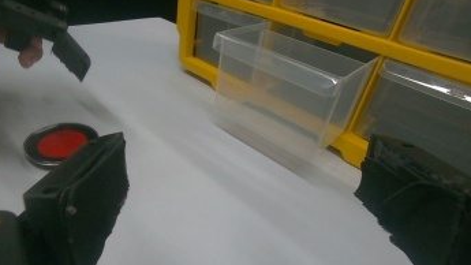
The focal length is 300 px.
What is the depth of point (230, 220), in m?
0.222
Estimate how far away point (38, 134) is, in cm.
26.7
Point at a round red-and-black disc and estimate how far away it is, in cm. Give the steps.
Pixel: (53, 141)
Opposite edges: (29, 159), (80, 124)
Size in the image = sqrt((80 - 29)^2 + (159 - 124)^2) = 62 px
Actual size: about 5.5 cm
Distance from the camera = focal length * actual size / size in the image = 300 * 5.5 / 62 = 26.6 cm
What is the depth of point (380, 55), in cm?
25.7
